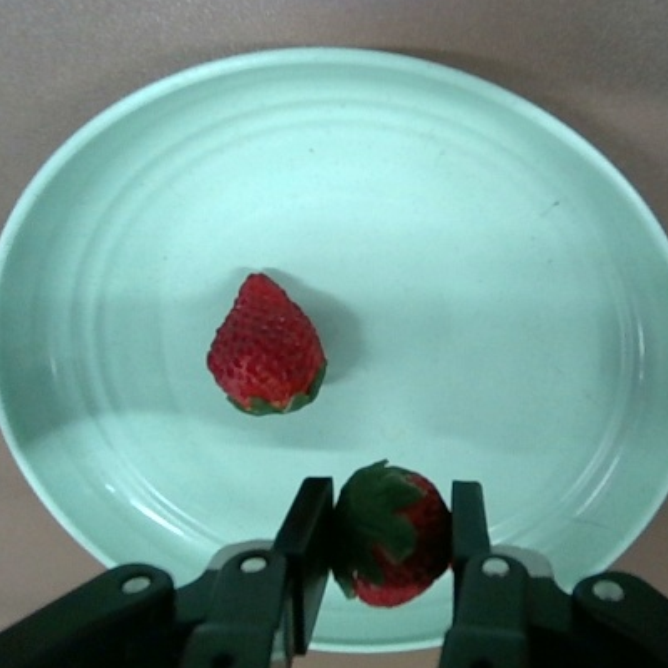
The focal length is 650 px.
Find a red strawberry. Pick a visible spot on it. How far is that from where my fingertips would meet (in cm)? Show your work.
Where the fingertips would meet: pixel (390, 540), depth ≈ 16.4 cm
Red strawberry: pixel (268, 359), depth ≈ 17.1 cm
Forward = object depth - fingertip depth = 17.1 - 16.4 = 0.7 cm
Right of the fingertips ≈ -3.3 cm
Down from the fingertips ≈ -4.5 cm
Distance = sqrt(forward^2 + right^2 + down^2) = sqrt(0.7^2 + (-3.3)^2 + (-4.5)^2) = 5.6 cm
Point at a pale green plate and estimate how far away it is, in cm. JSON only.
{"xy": [490, 284], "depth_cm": 18.8}
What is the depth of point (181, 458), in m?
0.212
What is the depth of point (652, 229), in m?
0.157
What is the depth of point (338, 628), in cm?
22.7
